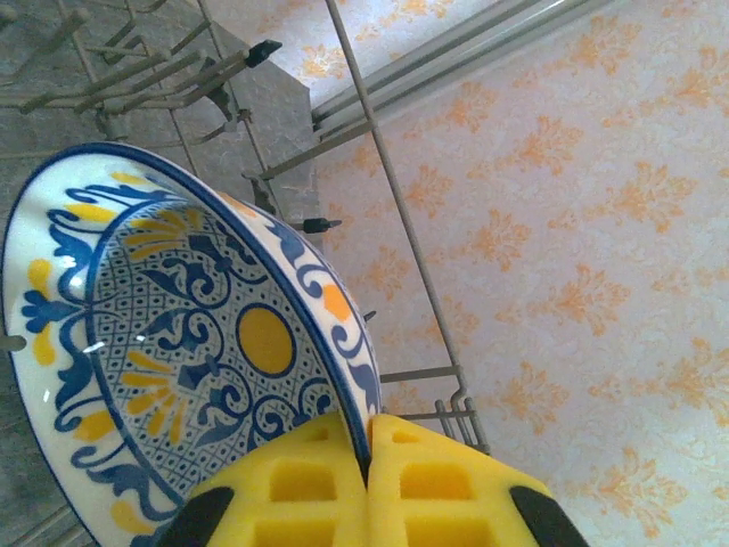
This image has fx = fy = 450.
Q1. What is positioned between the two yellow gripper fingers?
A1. The rim of a patterned bowl

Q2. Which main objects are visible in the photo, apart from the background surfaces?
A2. Patterned bowl, wire rack, yellow gripper fingers

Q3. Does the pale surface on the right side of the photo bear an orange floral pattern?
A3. Yes, it bears an orange floral pattern.

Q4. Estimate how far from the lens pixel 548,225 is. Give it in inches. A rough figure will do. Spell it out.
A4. Fifteen inches.

